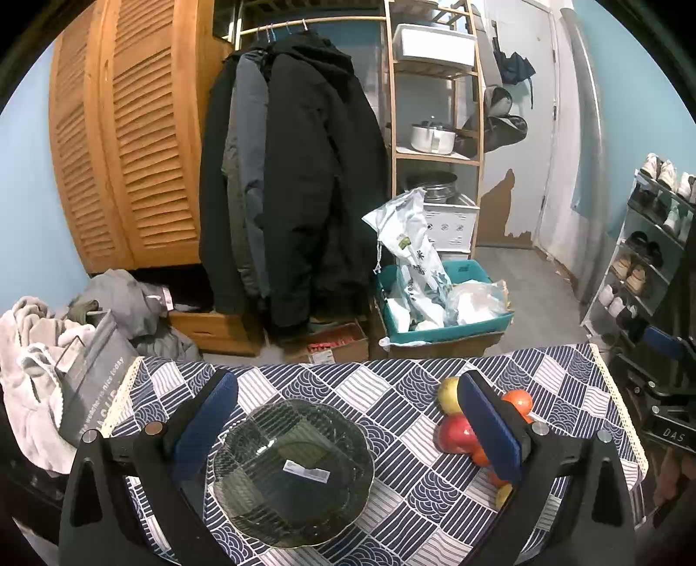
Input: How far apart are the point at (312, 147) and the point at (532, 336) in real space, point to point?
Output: around 1206 mm
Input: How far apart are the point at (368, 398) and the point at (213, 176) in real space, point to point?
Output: around 581 mm
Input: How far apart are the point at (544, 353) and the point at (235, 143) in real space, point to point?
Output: around 837 mm
